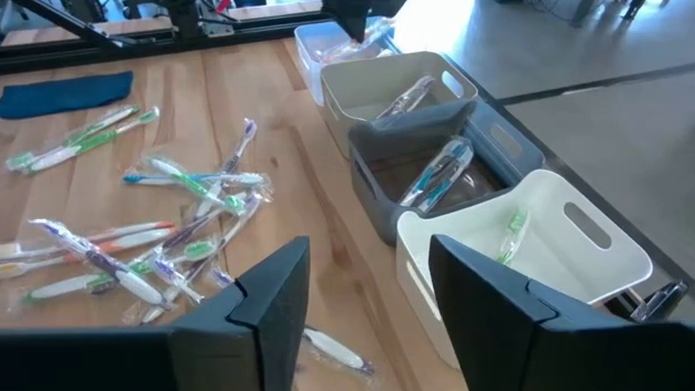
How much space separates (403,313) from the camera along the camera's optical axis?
359mm

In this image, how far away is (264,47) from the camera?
713 millimetres

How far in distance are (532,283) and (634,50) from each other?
10.745 feet

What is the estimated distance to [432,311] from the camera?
30.0cm

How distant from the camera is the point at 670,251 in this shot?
4.584 feet

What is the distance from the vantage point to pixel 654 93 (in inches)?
83.92

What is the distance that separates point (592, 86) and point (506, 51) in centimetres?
58.8

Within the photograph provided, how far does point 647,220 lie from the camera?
4.902 feet

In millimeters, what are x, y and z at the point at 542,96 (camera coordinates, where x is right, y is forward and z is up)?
(1143, 2093, 582)

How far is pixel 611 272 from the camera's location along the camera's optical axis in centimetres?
34.2

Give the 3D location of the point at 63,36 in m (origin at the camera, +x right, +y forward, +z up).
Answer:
(-0.570, 0.702, 0.318)

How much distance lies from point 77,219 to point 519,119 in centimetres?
201.2

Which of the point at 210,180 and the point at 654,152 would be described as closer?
the point at 210,180

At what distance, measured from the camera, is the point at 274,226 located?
42.4 cm

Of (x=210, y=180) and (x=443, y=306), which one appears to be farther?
(x=210, y=180)

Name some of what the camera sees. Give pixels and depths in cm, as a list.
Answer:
- beige bin [395, 91]: 57.6 cm
- grey bin [435, 178]: 45.5 cm
- white bin [544, 236]: 40.8 cm

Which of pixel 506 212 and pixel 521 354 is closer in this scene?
pixel 521 354

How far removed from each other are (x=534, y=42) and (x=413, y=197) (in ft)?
8.868
